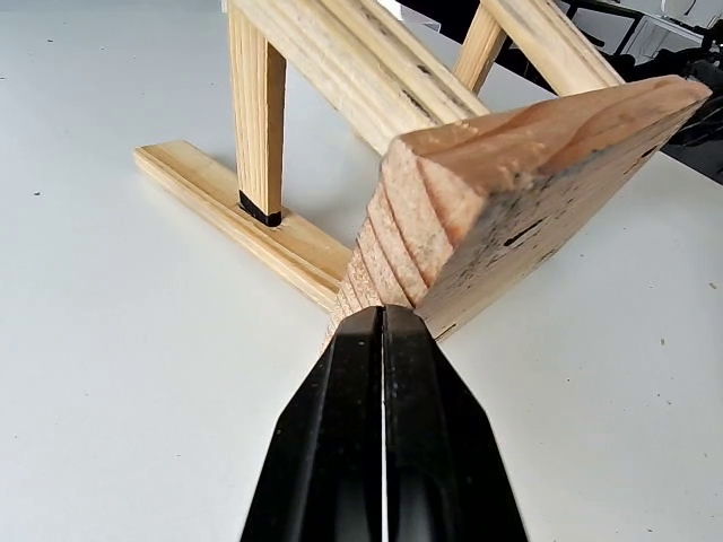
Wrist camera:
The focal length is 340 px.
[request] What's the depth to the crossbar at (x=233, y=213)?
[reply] 21.6cm.
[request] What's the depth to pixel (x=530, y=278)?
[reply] 26.3cm.
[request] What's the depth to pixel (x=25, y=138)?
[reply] 24.2cm.
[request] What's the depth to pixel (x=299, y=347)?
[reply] 18.4cm.
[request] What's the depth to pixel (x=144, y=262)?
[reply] 19.7cm.
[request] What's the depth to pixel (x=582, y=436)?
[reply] 18.8cm.
